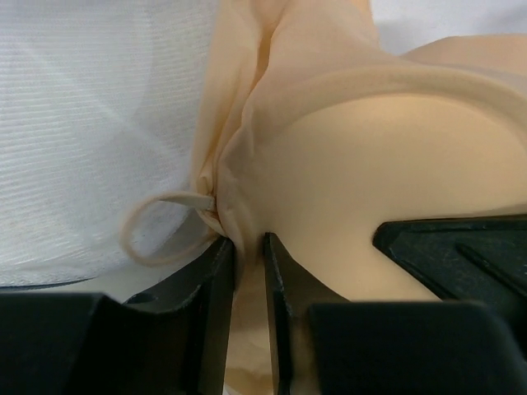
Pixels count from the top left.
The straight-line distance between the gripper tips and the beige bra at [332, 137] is 0.06 m.
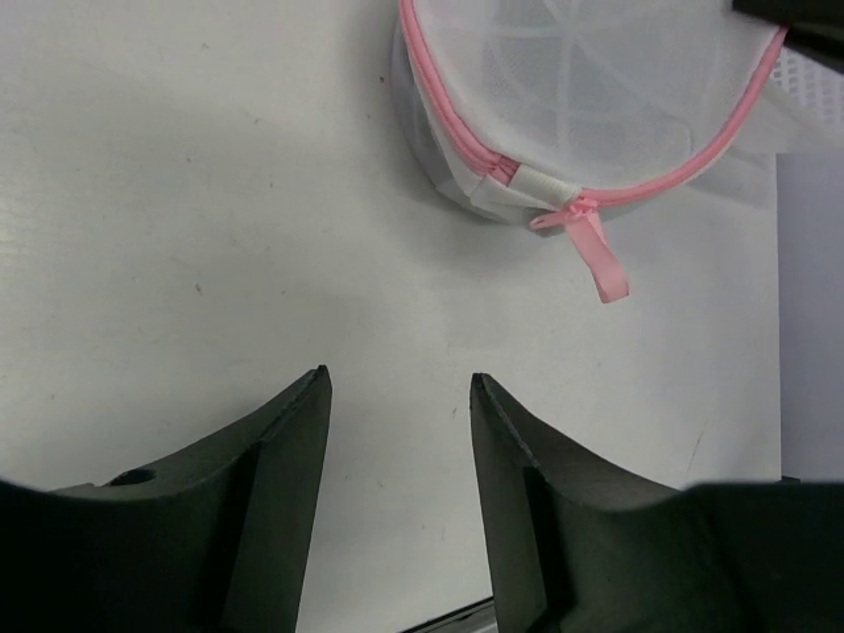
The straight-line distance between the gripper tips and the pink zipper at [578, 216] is 0.10 m.
